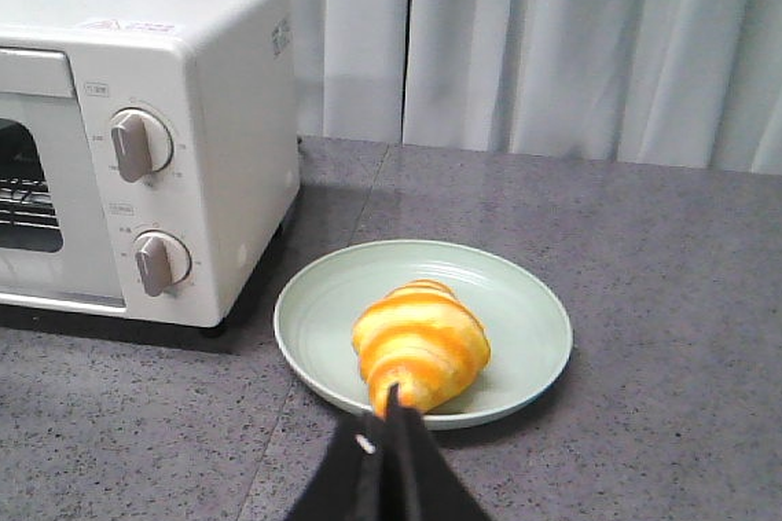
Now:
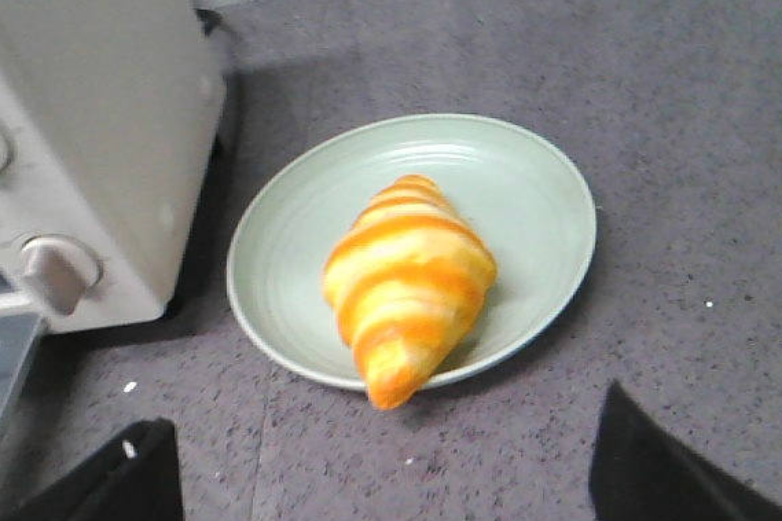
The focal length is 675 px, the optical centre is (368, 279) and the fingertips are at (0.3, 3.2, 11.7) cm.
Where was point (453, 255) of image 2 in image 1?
[461, 330]
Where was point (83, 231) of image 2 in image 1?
[191, 234]
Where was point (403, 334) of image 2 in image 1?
[412, 371]
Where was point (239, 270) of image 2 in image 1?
[284, 310]
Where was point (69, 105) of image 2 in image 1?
[216, 144]
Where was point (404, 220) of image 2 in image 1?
[430, 296]
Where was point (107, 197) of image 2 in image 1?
[217, 217]
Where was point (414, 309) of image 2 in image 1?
[424, 357]
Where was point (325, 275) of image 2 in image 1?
[357, 324]
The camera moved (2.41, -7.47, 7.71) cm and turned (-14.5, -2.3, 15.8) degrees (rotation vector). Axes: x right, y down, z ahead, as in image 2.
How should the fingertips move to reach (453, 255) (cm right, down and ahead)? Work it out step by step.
Match in image 1: (461, 330)
Lens distortion: small
Corrected for the turn = (461, 330) rotated by (14.5, 2.3, -15.8) degrees = (477, 128)
Disparity in y = 128 − 255 = -127 px
Pixels from centre = 128 − 279 = -151 px
Depth = (focal length × move down − pixels from centre × move ahead) ÷ disparity = (675 × (-7.47) − (-151) × 7.71) ÷ (-127) = (-5042.25 − (-1164.21)) ÷ (-127) = -3878.04 ÷ (-127) = 30.5 cm
Right of the camera = (x − centre x) × depth ÷ focal length = (453 − 368) × 30.5 ÷ 675 = 3.8 cm
Down from the camera = (y − centre y) × depth ÷ focal length = (255 − 279) × 30.5 ÷ 675 = -1.1 cm
Offset = (right, down, depth) − fingertips = (3.8, -1.1, 30.5) − (0.3, 3.2, 11.7) = (3.5, -4.3, 18.8) cm
Between the fingers? no
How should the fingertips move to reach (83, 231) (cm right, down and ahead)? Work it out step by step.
Match in image 1: (191, 234)
Lens distortion: small
Corrected for the turn = (191, 234) rotated by (14.5, 2.3, -15.8) degrees = (183, 108)
Disparity in y = 108 − 231 = -123 px
Pixels from centre = 108 − 279 = -171 px
Depth = (focal length × move down − pixels from centre × move ahead) ÷ disparity = (675 × (-7.47) − (-171) × 7.71) ÷ (-123) = (-5042.25 − (-1318.41)) ÷ (-123) = -3723.84 ÷ (-123) = 30.3 cm
Right of the camera = (x − centre x) × depth ÷ focal length = (83 − 368) × 30.3 ÷ 675 = -12.8 cm
Down from the camera = (y − centre y) × depth ÷ focal length = (231 − 279) × 30.3 ÷ 675 = -2.2 cm
Offset = (right, down, depth) − fingertips = (-12.8, -2.2, 30.3) − (0.3, 3.2, 11.7) = (-13.1, -5.4, 18.6) cm
Between the fingers? no
